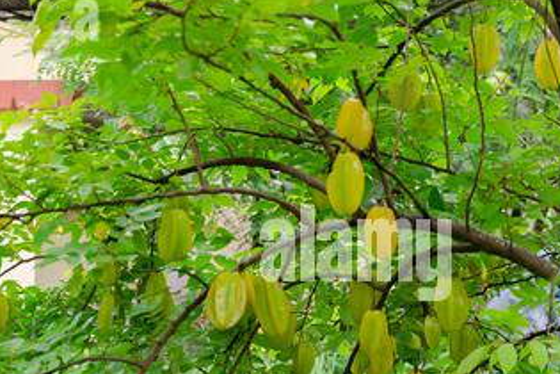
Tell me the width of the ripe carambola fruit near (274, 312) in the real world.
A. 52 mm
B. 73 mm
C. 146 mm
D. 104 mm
A
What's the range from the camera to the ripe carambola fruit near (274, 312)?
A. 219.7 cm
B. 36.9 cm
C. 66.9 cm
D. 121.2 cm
A
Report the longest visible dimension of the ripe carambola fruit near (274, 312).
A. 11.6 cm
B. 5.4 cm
A
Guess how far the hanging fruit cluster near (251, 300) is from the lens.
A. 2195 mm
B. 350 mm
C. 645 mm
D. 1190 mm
A
